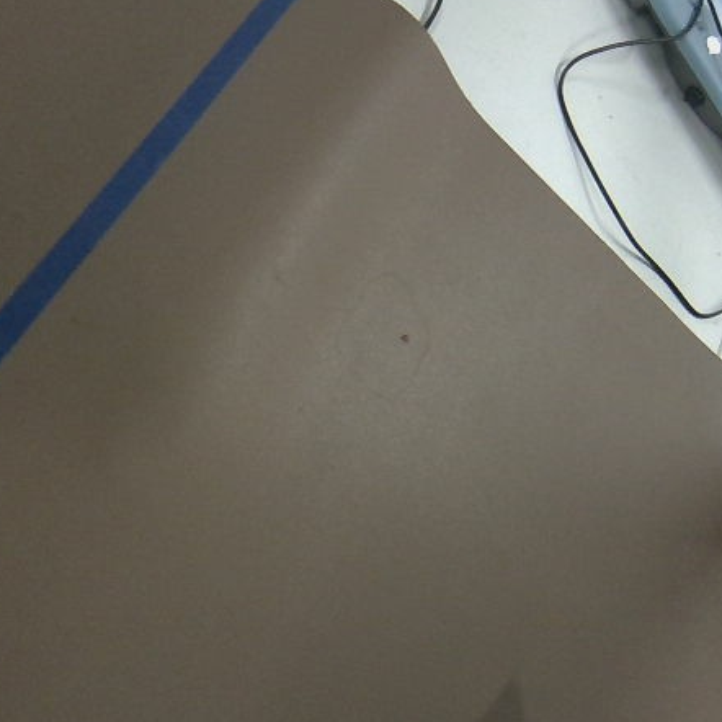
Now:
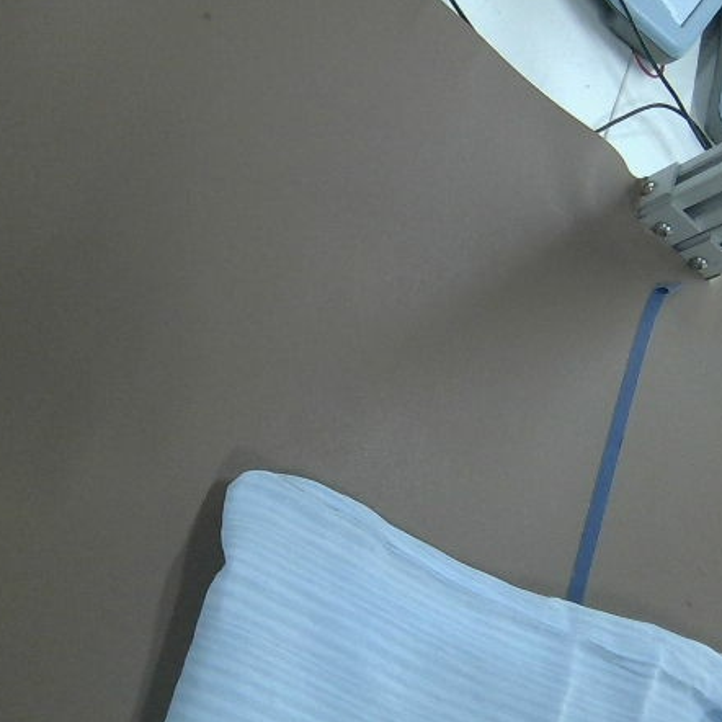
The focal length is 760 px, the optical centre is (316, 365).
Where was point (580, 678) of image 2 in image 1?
out of view
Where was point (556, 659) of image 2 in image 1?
out of view
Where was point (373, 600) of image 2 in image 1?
out of view
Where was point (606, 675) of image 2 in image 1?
out of view
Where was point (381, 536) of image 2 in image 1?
out of view
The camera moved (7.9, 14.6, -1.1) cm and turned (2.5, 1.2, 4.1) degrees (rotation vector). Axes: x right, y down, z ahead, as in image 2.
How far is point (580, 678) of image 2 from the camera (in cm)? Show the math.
In image 1: out of view, so can't triangulate
Depth by eye ≈ 33.4 cm
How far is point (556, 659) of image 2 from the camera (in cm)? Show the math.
In image 1: out of view, so can't triangulate
Depth by eye ≈ 33.1 cm
